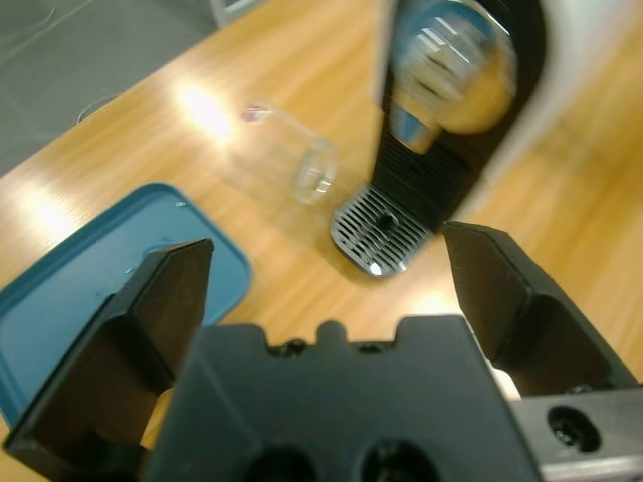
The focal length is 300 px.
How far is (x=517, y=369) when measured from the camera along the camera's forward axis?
0.272 ft

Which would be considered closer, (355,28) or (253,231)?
(253,231)

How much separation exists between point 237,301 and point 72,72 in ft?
6.233

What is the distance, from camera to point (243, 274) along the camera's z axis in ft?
0.950

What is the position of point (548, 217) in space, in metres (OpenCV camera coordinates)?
(0.232, -0.046, 0.314)

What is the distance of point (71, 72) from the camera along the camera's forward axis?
1.423m

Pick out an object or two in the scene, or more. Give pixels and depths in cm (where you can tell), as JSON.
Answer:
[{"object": "blue tray", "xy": [70, 291], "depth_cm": 28.3}, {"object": "clear glass", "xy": [292, 166]}]

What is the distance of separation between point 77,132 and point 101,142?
3.9 cm

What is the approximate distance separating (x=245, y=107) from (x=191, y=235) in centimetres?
17.9

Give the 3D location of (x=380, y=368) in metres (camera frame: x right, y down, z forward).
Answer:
(0.009, 0.018, 0.050)

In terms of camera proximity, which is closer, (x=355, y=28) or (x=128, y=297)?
(x=128, y=297)

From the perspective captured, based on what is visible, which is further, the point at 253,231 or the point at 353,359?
the point at 253,231

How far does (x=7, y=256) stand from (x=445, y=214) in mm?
435

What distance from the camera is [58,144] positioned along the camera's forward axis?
349 millimetres

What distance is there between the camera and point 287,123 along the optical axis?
35.9 cm

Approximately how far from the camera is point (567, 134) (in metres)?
0.351

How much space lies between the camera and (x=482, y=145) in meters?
0.178

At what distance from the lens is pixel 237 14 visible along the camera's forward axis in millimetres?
1462
